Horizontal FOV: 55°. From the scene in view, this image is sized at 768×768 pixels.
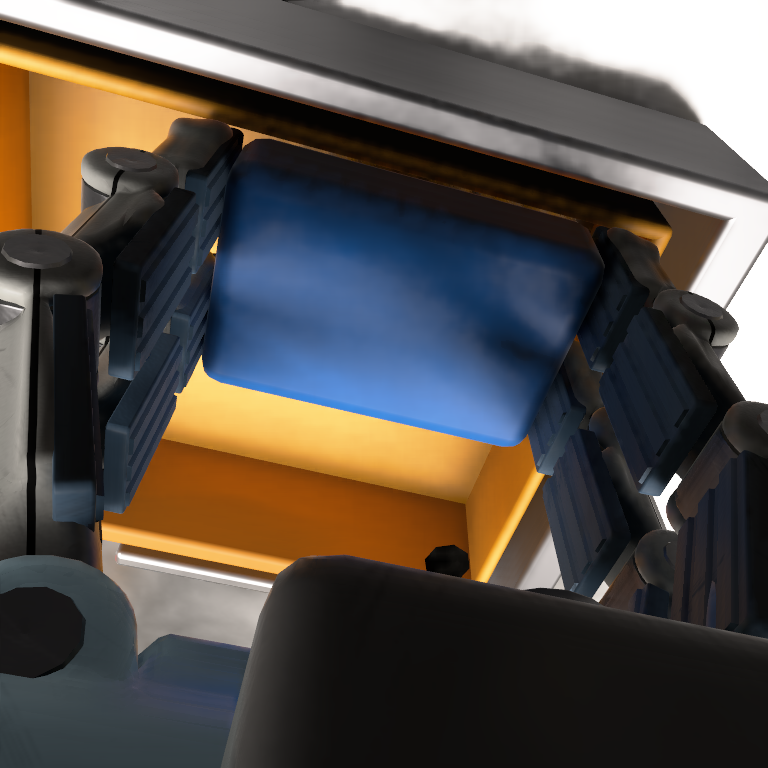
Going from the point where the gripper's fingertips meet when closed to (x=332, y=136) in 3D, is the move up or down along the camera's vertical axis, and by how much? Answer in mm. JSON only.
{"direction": "up", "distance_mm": 37}

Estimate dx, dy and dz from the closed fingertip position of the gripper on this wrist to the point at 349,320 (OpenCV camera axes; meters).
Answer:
(-0.009, 0.001, -0.004)

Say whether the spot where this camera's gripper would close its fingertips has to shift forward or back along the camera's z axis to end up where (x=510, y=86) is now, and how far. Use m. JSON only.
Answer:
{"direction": "forward", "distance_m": 0.021}

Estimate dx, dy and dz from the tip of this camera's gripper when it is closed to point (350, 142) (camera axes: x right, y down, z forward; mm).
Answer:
(-9, -36, 2)

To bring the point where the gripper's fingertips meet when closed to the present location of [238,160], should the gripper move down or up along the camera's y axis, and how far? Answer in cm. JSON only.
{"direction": "up", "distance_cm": 2.7}

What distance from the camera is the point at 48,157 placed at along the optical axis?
0.194 metres

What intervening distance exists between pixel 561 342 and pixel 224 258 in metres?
0.068

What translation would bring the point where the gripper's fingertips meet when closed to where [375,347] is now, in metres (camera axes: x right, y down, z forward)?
(-0.004, 0.006, -0.001)

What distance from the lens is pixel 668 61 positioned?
0.617 ft

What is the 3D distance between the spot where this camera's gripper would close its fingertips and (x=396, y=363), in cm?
1.0

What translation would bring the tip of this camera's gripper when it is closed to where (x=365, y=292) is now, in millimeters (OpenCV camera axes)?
(-6, -4, -8)

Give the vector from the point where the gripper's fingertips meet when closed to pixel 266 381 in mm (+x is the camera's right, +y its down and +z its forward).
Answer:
(-27, 13, 5)

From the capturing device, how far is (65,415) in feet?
0.230

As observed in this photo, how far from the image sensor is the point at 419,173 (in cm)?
15.4

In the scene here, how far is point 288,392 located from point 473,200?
0.055m

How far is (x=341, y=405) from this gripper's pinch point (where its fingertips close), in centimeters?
2.3

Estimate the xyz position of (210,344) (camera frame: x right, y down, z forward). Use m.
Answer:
(-0.036, -0.008, 0.151)

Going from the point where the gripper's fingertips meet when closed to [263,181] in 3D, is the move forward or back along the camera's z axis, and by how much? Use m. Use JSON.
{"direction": "back", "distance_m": 0.019}

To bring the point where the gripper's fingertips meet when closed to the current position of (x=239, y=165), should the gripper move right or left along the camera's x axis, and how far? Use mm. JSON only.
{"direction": "left", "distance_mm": 28}

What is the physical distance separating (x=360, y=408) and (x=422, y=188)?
48 millimetres
